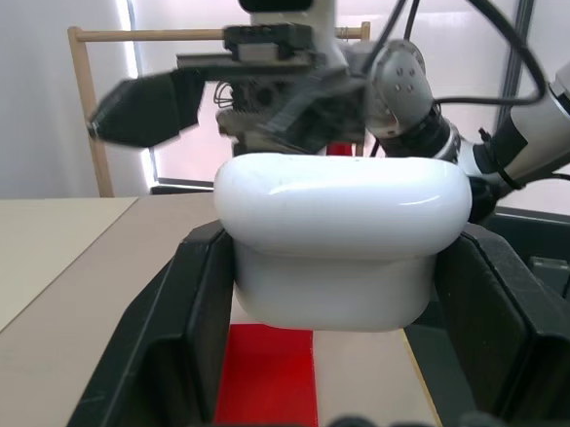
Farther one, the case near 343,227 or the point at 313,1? The point at 313,1 is deeper.
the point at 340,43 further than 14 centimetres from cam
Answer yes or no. Yes.
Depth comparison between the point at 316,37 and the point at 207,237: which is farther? The point at 316,37 is deeper.
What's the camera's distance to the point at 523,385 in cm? That's 6.3 centimetres.
